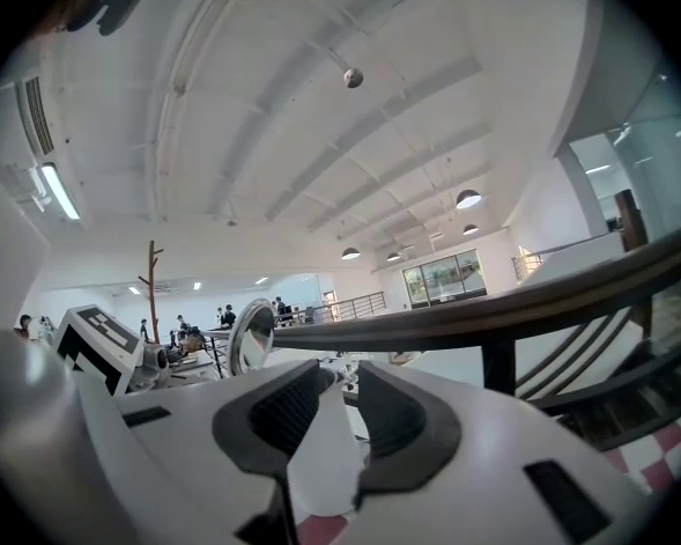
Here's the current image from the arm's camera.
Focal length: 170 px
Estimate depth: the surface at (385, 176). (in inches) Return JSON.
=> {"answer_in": 153.2}
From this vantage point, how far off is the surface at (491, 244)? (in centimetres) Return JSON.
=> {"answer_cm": 461.9}
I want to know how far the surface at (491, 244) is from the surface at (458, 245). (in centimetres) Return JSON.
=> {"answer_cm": 114.3}
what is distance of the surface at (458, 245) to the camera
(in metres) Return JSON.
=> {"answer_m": 5.164}
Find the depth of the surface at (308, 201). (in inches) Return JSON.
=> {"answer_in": 170.8}
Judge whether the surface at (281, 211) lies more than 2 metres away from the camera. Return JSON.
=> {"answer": true}
